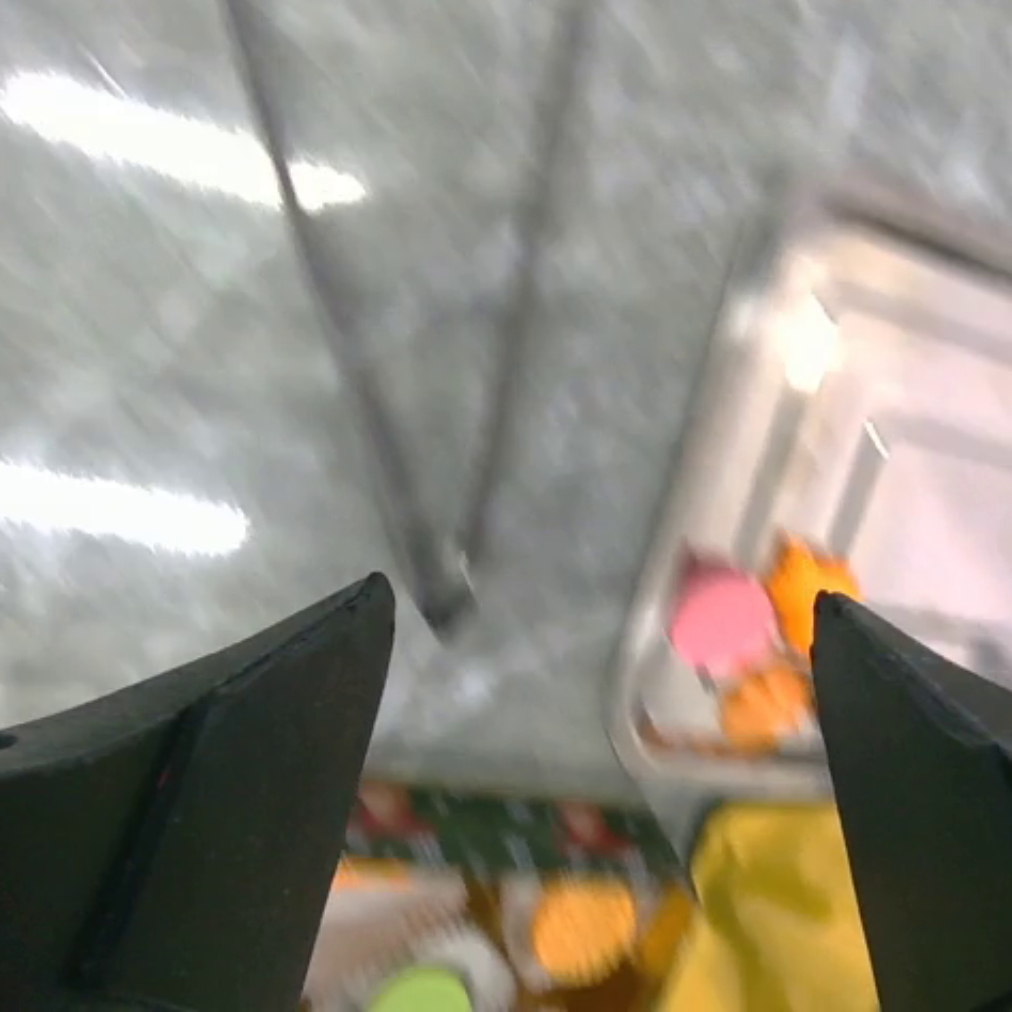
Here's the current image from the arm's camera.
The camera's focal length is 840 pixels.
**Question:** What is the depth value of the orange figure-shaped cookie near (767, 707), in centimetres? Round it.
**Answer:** ~36 centimetres

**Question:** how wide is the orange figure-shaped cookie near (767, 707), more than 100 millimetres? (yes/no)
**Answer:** no

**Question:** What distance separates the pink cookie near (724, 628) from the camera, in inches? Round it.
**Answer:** ~13 inches

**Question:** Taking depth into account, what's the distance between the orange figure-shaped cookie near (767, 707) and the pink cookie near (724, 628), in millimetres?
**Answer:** ~47 millimetres

